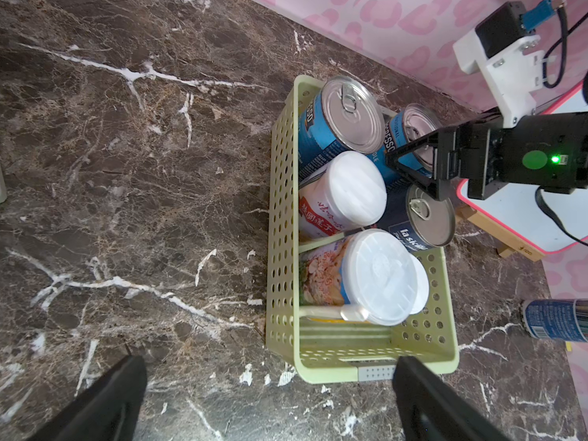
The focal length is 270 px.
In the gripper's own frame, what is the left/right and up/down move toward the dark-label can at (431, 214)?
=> Right: 6.9in, down: 1.5in
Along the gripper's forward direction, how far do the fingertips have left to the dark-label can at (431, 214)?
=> Roughly 7.7in
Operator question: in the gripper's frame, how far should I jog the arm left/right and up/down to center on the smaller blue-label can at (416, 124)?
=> Right: 6.9in, up: 1.6in
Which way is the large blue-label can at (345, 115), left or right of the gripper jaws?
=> Right
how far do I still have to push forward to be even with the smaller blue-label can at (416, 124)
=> Roughly 10.5in
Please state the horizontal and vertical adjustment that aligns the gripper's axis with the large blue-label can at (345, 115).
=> Right: 3.0in, up: 2.2in
